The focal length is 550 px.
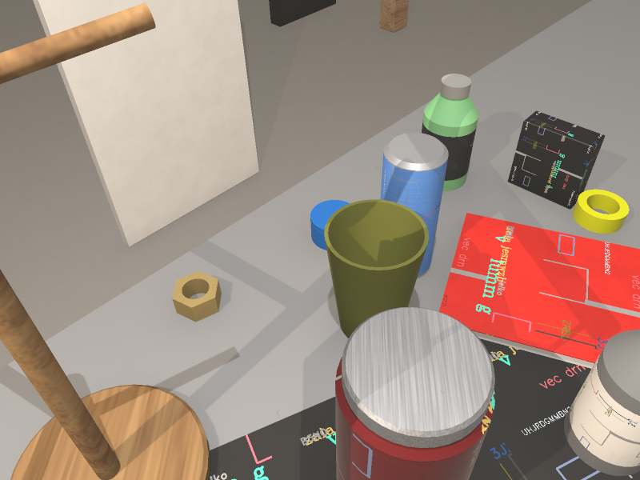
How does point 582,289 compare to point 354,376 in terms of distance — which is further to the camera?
point 582,289

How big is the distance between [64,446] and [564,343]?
395mm

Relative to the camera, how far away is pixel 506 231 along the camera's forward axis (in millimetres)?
553

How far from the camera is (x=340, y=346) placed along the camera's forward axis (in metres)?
0.472

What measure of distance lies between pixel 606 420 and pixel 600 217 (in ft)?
0.862

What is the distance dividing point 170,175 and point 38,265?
502 millimetres

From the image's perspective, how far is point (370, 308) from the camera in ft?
1.397

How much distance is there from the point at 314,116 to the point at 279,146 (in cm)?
26.1

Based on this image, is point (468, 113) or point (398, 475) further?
point (468, 113)

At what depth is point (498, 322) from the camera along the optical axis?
0.471m

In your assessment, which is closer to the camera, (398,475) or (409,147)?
(398,475)

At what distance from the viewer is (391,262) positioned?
0.474 metres

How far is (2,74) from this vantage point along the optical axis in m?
0.199

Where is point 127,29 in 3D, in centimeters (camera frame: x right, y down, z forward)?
(-7.4, -8.1, 21.1)

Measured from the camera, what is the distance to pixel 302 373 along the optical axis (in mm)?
454

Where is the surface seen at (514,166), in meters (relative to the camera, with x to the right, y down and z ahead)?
(0.217, -0.082, 0.612)

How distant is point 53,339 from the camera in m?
0.485
